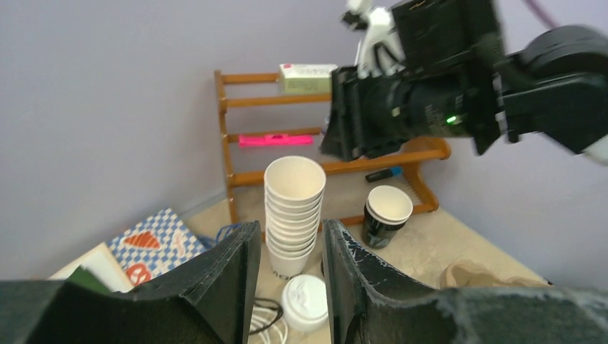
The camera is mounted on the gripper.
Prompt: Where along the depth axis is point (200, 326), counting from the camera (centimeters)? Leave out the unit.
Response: 6.5

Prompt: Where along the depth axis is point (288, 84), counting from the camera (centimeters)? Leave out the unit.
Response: 53.6

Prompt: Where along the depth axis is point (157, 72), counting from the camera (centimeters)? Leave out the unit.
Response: 49.7

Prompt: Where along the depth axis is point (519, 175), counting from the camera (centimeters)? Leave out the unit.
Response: 65.1

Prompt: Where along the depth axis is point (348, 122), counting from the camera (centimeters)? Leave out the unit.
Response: 33.5

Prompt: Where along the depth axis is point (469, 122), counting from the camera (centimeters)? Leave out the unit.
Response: 23.5

